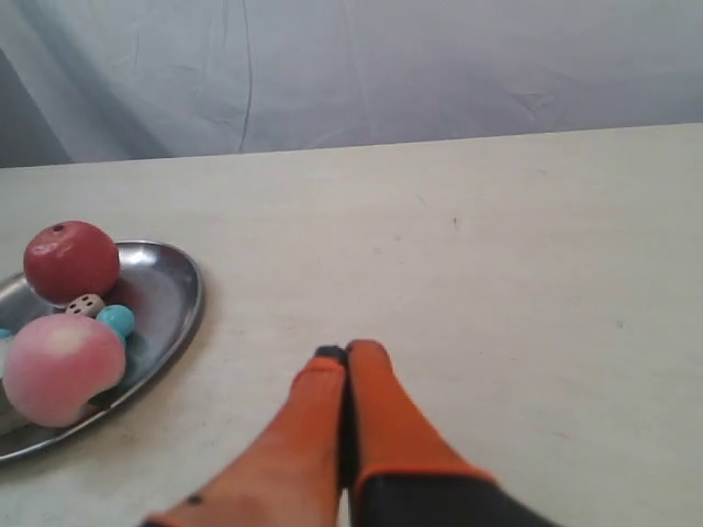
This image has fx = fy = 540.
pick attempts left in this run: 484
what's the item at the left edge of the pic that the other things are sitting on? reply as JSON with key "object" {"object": "round metal plate"}
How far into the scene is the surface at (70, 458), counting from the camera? I'd estimate 37.8 cm.
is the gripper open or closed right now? The gripper is closed, with its fingertips together.
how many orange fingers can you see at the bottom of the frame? There are two orange fingers.
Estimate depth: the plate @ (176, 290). About 50.3 cm.
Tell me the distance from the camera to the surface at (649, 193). Around 49.1 cm.
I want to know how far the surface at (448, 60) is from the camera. About 71.5 cm from the camera.
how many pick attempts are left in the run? 484 pick attempts
